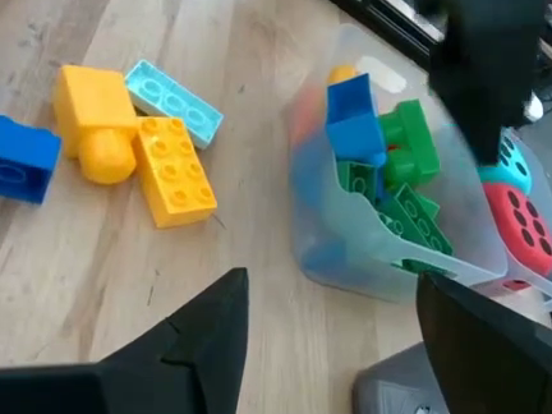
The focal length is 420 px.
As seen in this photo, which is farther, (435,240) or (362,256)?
(435,240)

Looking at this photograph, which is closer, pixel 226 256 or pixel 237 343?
pixel 237 343

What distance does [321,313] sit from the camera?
27.0 cm

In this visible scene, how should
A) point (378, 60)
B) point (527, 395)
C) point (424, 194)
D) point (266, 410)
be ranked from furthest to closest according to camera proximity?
point (378, 60)
point (424, 194)
point (266, 410)
point (527, 395)

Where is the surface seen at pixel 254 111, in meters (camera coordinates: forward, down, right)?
(0.332, -0.076, -0.016)

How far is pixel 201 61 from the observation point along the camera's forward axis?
32.3 centimetres

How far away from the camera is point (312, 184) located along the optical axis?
0.28 metres

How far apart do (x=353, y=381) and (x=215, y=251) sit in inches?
4.76

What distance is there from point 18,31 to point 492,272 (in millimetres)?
324

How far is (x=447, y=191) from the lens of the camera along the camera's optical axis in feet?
1.13

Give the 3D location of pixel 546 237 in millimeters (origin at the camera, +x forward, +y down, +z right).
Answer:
(338, 26, 231)

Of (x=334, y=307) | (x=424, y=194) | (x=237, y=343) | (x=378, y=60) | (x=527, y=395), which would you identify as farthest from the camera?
(x=378, y=60)

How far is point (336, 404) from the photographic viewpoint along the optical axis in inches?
9.55

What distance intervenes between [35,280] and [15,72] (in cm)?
12.0

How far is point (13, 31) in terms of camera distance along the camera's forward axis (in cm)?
24.2

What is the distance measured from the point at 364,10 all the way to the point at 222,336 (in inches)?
21.61

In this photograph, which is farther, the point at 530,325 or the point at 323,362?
the point at 323,362

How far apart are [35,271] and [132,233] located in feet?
0.16

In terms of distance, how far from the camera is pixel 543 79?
2442 millimetres

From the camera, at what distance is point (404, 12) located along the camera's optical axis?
2.061 ft

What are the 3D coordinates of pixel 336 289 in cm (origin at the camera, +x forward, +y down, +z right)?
(28.9, 5.8, 4.3)

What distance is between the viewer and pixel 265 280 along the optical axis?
0.846 ft

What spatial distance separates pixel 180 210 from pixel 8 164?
0.08 m
